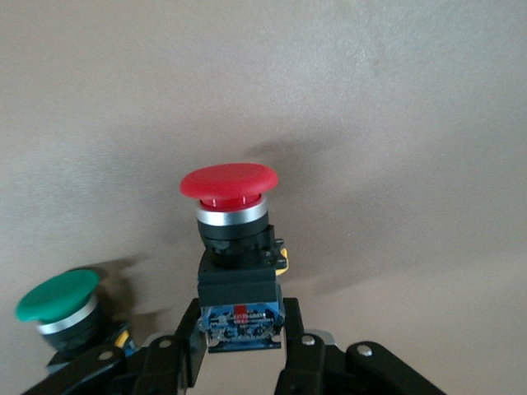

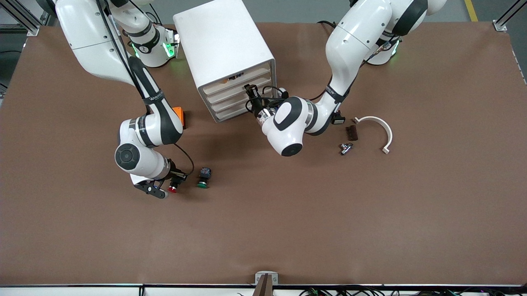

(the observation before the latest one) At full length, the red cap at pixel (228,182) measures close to 4.1cm.
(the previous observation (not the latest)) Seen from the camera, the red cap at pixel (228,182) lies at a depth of 12.8cm.
